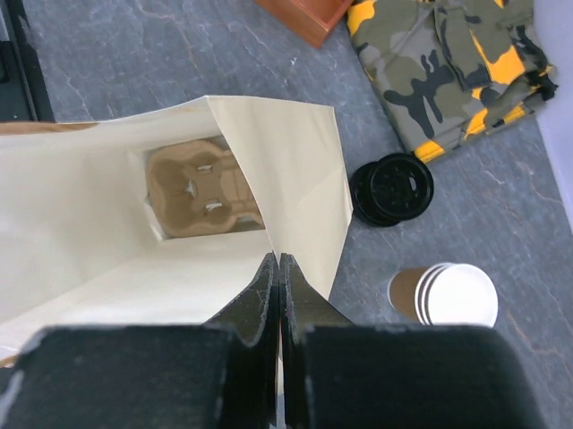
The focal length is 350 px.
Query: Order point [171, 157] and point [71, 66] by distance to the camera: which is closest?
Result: point [171, 157]
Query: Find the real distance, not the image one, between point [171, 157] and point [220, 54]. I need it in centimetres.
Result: 20.3 centimetres
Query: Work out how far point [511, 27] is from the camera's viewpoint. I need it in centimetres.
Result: 52.6 centimetres
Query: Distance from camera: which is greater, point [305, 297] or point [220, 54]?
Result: point [220, 54]
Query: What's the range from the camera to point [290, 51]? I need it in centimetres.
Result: 49.4 centimetres
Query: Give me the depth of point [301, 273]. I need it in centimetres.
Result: 12.5 centimetres
